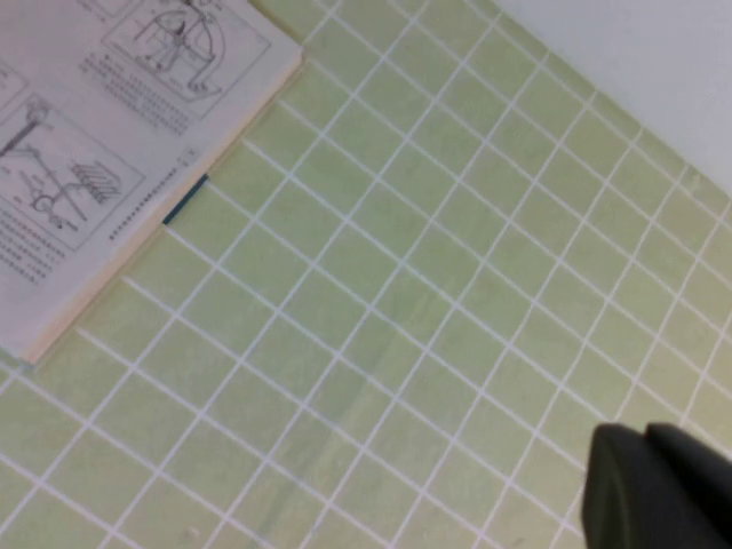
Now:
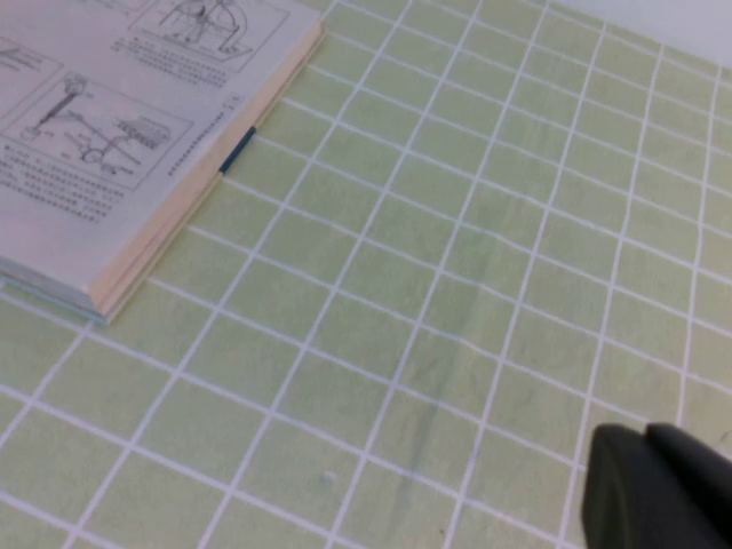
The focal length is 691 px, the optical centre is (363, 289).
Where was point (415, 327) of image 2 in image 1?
[300, 408]
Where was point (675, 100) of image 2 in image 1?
[624, 197]
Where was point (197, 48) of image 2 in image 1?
[166, 80]
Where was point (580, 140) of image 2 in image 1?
[513, 232]
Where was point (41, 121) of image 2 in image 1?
[1, 154]
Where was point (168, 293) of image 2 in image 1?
[94, 345]
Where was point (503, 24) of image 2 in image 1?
[491, 74]
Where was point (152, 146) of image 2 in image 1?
[101, 200]
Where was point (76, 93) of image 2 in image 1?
[36, 122]
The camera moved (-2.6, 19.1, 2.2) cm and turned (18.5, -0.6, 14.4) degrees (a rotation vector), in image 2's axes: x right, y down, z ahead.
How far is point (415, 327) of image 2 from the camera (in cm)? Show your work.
In image 1: (300, 408)
Lens distortion: small
Without the rotation = (300, 408) rotated by (-18.5, 0.6, -14.4) degrees = (366, 671)
Disparity in y = 671 - 327 = 344 px
Pixels from centre = 671 - 289 = 382 px
Depth = (focal length * move down - pixels from centre * move ahead) / disparity = (691 * 19.1 - 382 * 2.2) / 344 = (13198.1 - 840.4) / 344 = 12357.7 / 344 = 35.9 cm
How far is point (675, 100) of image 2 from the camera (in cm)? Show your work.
In image 1: (624, 197)
Lens distortion: small
Without the rotation = (624, 197) rotated by (-18.5, 0.6, -14.4) degrees = (628, 356)
Disparity in y = 356 - 100 = 256 px
Pixels from centre = 356 - 289 = 67 px
Depth = (focal length * move down - pixels from centre * move ahead) / disparity = (691 * 19.1 - 67 * 2.2) / 256 = (13198.1 - 147.4) / 256 = 13050.7 / 256 = 51.0 cm
